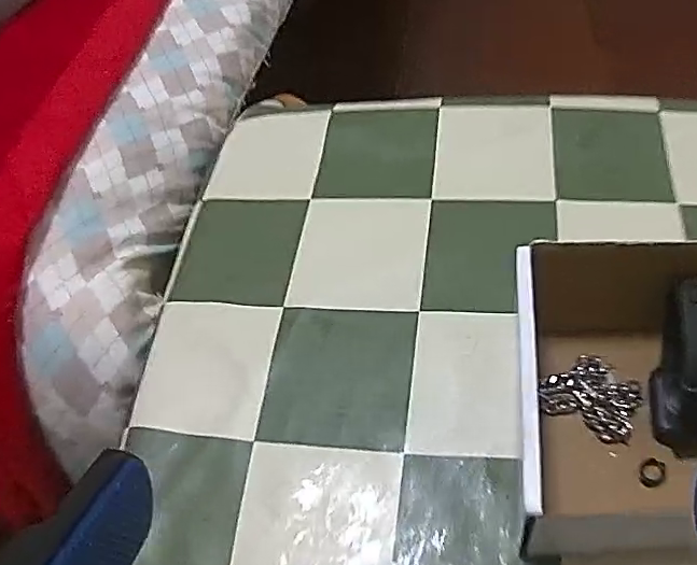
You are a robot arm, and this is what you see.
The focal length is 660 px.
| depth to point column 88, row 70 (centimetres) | 47.5 |
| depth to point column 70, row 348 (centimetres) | 37.5 |
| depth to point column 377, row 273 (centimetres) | 36.9 |
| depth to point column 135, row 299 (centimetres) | 40.5 |
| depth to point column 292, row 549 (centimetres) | 28.7 |
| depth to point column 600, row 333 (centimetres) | 31.9 |
